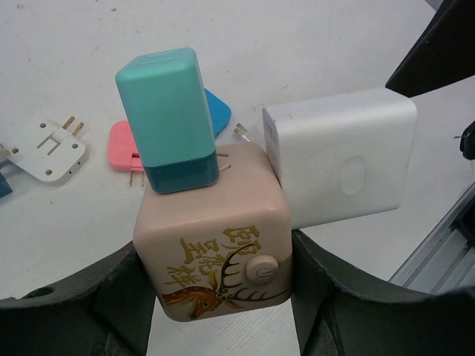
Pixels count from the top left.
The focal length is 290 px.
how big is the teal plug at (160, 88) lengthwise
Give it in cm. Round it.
5 centimetres, roughly.
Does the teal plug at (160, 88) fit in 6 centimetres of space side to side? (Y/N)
Y
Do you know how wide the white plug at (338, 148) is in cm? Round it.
5 centimetres or so.
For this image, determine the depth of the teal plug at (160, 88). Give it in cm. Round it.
About 9 centimetres.
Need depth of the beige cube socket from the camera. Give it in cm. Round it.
10 centimetres from the camera.
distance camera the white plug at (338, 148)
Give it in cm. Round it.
11 centimetres.
